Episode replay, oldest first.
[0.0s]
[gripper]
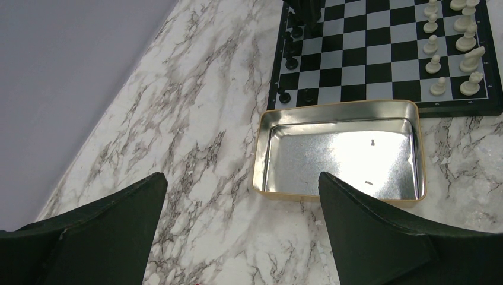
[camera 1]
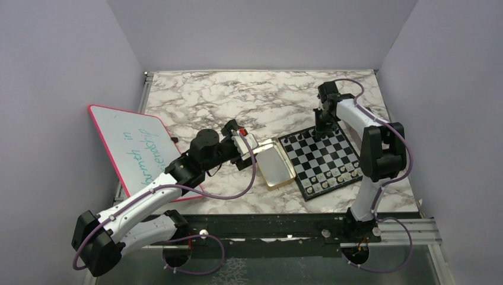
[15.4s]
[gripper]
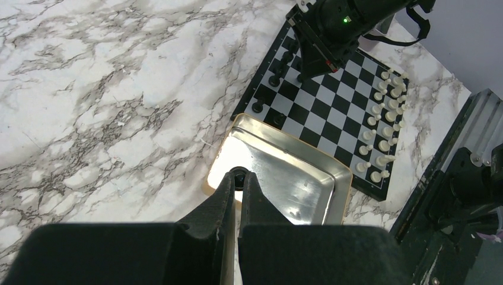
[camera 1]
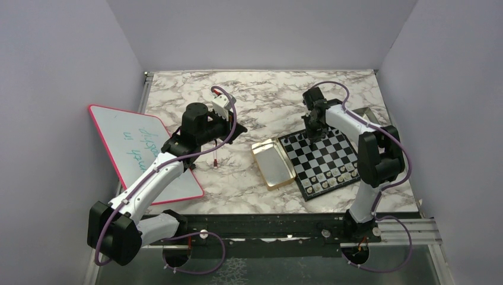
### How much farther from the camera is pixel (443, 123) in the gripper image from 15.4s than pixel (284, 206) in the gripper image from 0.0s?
7.6 in

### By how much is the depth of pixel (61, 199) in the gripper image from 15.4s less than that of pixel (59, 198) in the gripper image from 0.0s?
9.4 in

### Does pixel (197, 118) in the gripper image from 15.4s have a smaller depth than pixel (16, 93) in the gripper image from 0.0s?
yes

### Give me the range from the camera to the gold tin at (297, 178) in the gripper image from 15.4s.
15.6 in

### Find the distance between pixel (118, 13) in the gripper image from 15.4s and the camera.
16.2 in

